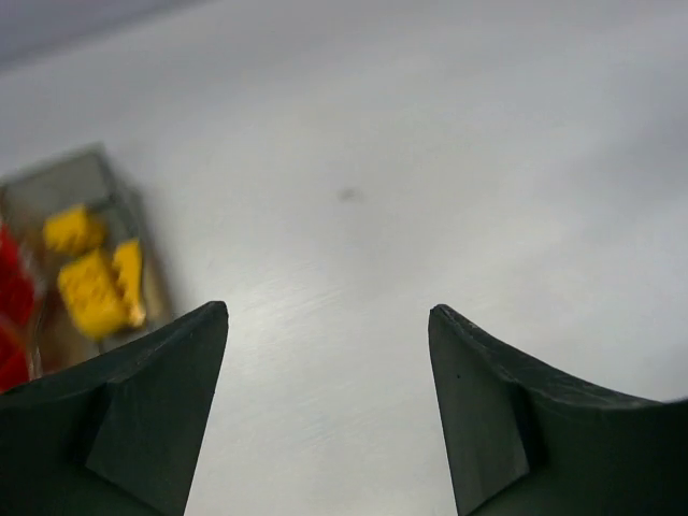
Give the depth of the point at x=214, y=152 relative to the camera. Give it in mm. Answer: 387 millimetres
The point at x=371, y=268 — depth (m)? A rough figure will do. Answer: 0.35 metres
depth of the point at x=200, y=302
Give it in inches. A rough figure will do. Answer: 14 inches
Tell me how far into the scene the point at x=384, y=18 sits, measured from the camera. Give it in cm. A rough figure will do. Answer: 42 centimetres
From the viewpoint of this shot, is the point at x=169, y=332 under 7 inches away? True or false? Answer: True
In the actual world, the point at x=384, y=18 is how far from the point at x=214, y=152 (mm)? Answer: 218 millimetres
